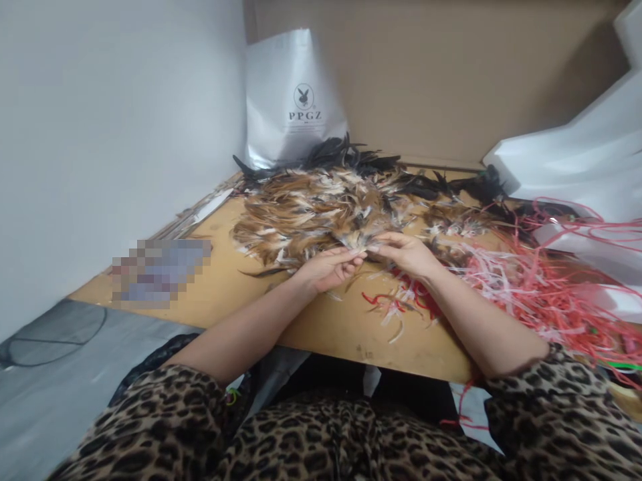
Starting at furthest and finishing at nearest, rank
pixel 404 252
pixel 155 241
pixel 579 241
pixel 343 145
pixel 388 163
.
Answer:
pixel 388 163 > pixel 343 145 > pixel 155 241 > pixel 579 241 > pixel 404 252

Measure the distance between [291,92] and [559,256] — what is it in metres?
0.735

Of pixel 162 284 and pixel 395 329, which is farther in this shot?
pixel 162 284

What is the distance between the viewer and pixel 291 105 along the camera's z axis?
46.7 cm

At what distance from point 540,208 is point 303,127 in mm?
642

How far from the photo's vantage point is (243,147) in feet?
1.951

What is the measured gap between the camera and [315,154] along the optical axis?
1.815 feet

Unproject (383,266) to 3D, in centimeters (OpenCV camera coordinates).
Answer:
(12.1, 6.6, 40.8)

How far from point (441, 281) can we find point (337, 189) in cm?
28.0

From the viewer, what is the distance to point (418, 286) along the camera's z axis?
369mm

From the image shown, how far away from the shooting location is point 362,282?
388mm

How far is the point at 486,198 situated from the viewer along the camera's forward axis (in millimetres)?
589

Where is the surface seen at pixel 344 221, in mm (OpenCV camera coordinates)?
(43, -46, 377)

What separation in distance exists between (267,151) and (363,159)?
0.898 ft

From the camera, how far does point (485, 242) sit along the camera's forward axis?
1.541 feet

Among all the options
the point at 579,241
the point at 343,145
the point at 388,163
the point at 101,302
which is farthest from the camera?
the point at 388,163

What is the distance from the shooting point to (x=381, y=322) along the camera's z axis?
33.5 centimetres

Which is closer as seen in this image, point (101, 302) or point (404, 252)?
point (404, 252)

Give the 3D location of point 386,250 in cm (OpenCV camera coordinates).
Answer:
(9.9, 2.0, 32.1)

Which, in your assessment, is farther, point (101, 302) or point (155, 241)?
point (155, 241)

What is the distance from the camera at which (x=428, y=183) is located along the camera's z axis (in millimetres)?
613

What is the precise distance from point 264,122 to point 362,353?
0.670 m

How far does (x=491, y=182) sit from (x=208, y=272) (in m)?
0.817
